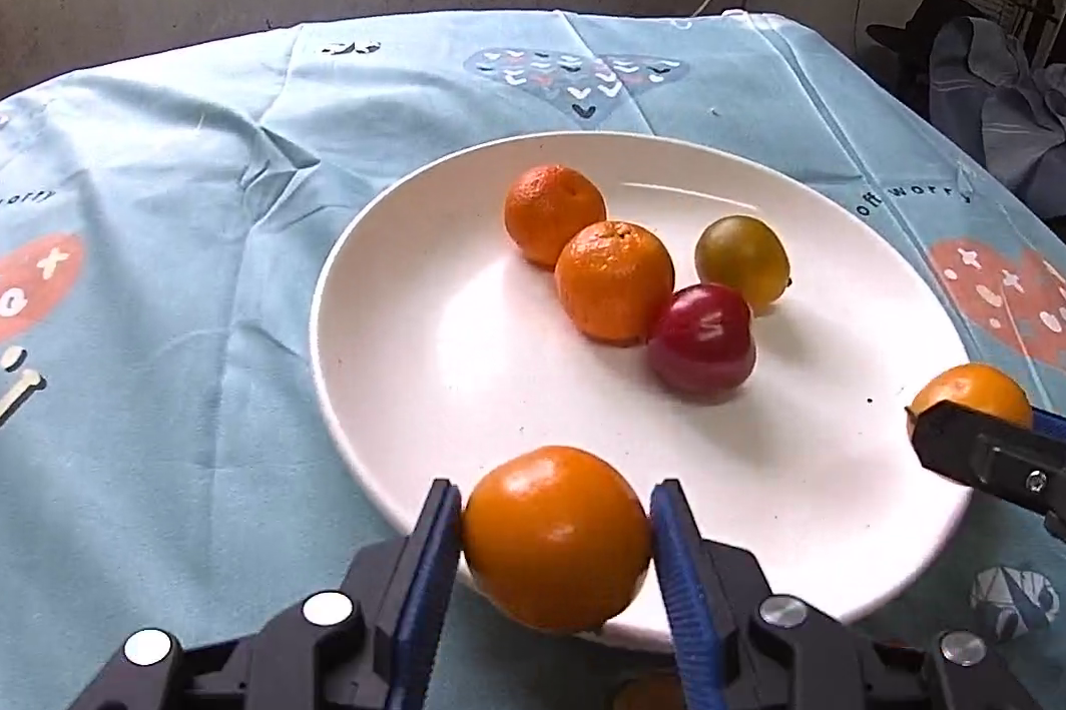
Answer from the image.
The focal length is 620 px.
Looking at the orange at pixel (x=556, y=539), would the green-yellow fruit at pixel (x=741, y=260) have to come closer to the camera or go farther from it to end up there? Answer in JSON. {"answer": "closer"}
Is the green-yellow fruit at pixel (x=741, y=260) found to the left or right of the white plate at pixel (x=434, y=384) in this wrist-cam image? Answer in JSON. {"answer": "right"}
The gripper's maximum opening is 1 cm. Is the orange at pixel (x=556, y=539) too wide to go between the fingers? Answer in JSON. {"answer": true}
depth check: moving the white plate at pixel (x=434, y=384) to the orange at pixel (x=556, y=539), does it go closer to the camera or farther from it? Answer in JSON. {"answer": "closer"}
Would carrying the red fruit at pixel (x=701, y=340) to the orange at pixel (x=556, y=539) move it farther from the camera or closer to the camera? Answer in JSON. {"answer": "closer"}
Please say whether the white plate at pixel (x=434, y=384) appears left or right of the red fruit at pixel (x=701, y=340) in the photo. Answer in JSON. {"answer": "left"}
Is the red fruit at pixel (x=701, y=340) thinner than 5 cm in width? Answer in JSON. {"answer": true}
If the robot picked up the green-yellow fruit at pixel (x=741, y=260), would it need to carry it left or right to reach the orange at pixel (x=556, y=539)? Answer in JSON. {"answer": "left"}
